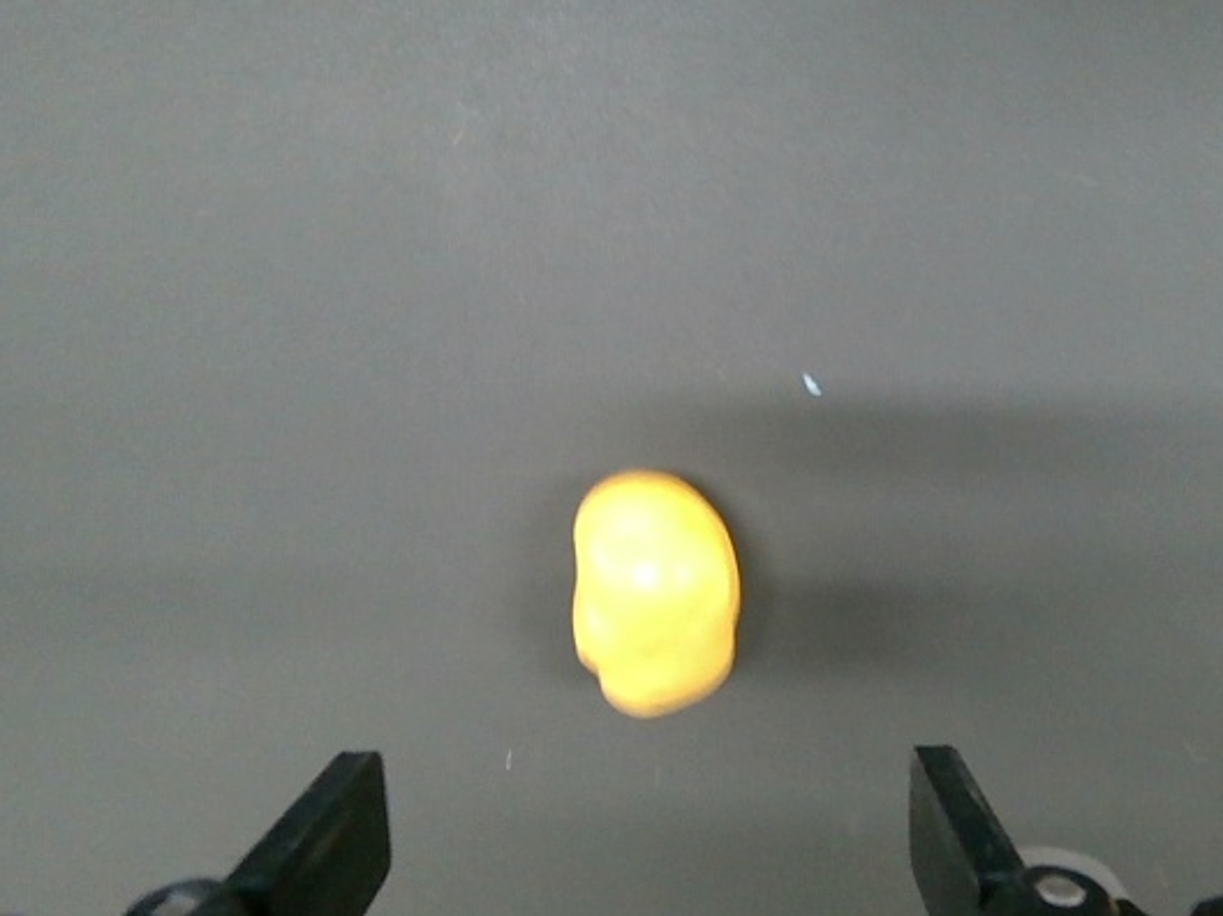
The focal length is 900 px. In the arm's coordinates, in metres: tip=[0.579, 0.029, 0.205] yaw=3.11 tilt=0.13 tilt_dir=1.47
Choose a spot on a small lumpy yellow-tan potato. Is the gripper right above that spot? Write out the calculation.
Small lumpy yellow-tan potato: pixel (657, 597)
Where the gripper would land: (683, 538)
Offset right in the picture ≈ -0.009 m
Offset up in the picture ≈ -0.020 m
Picture right, in the arm's axes = (cos(yaw), sin(yaw)) = (cos(3.11), sin(3.11)) = (-1.000, 0.032)
Picture up, in the arm's axes = (-sin(yaw), cos(yaw)) = (-0.032, -1.000)
Move = offset right × picture right + offset up × picture up = -0.009 × (-1.000, 0.032) + (-0.020) × (-0.032, -1.000) = (0.010, 0.020) m
New position = tip + move = (0.579, 0.029) + (0.010, 0.020) = (0.589, 0.049) m
Length of the move = √(0.010² + 0.020²) = 0.022 m
Lined up (within 0.02 m)? 0.022 ≥ 0.02, so no
